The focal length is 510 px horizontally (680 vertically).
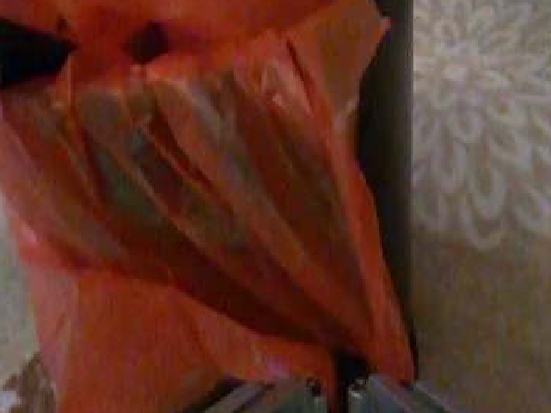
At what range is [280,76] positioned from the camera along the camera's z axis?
0.166 metres

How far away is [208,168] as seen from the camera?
0.574 ft

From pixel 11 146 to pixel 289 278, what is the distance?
0.406 feet

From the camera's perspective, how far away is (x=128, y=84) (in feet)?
0.579

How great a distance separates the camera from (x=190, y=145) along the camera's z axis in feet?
0.568

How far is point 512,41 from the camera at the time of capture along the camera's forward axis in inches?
25.16

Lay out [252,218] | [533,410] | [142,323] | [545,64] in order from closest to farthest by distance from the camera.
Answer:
1. [252,218]
2. [142,323]
3. [533,410]
4. [545,64]

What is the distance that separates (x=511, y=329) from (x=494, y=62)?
1.035 feet

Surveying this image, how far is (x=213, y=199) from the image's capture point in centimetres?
17.9

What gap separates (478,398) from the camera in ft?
1.217

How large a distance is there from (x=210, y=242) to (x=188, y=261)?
0.013 meters

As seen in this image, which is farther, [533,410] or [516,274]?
[516,274]

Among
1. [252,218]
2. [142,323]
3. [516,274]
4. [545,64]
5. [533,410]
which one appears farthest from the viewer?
[545,64]

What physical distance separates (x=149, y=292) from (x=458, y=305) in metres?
0.303

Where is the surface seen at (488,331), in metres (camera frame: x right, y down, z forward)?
(0.173, 0.076, 0.402)

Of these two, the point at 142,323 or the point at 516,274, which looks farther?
the point at 516,274

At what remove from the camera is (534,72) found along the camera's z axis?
593 millimetres

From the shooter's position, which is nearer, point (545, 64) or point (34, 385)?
point (34, 385)

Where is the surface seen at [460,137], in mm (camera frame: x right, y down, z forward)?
(204, -57, 548)

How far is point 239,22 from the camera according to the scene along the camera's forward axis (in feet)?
0.638

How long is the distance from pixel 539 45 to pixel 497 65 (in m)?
0.064

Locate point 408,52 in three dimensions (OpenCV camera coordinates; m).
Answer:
(0.068, -0.059, 0.254)

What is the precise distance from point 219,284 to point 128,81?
0.065m
